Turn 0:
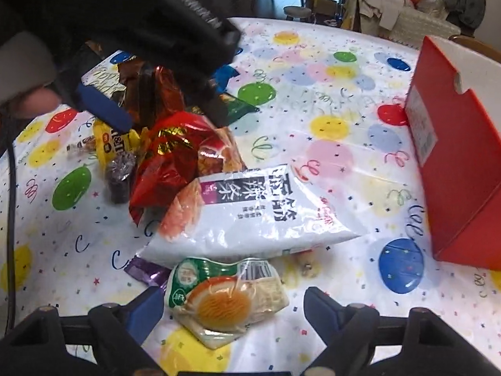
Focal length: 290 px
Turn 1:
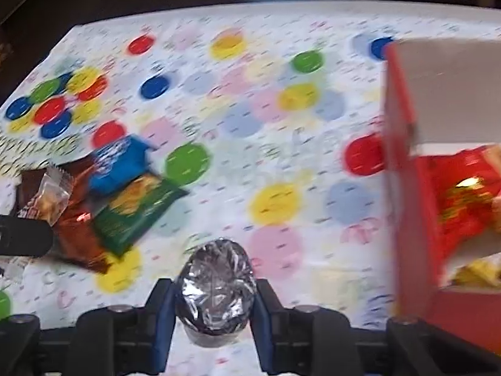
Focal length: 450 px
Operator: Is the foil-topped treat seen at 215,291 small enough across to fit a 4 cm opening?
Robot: Yes.
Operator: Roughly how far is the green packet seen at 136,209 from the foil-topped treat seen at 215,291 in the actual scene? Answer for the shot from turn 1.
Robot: Just about 26.6 cm.
